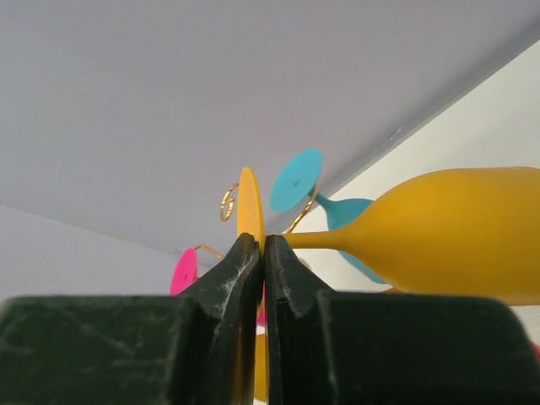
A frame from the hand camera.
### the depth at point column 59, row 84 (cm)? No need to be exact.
57 cm

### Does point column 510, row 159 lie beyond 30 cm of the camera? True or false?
true

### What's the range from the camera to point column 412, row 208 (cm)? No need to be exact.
15 cm

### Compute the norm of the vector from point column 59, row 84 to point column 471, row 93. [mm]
728 mm

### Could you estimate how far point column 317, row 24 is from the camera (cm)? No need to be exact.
52 cm

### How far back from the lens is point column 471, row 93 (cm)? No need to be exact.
59 cm

